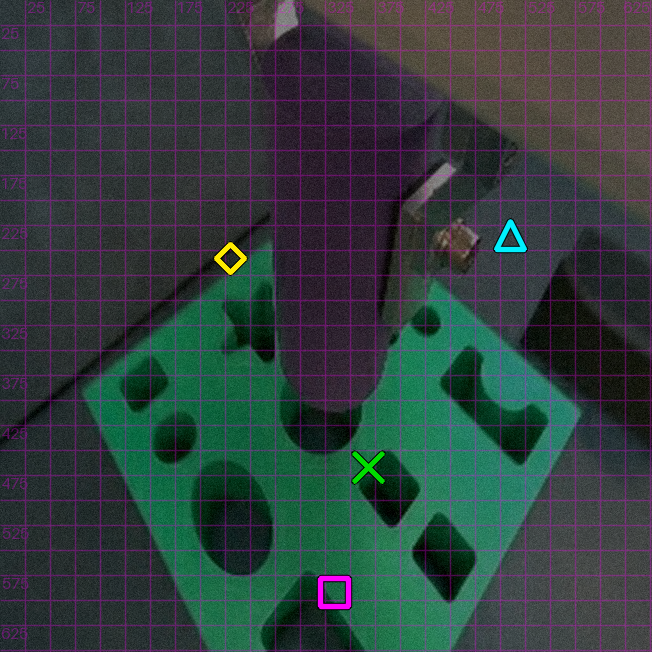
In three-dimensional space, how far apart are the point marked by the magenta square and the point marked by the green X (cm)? 5.6 centimeters.
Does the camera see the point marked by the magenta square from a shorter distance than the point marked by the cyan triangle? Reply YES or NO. YES.
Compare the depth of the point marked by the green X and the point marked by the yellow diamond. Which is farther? The point marked by the yellow diamond.
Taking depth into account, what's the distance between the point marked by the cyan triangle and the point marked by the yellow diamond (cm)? 28.5 centimeters.
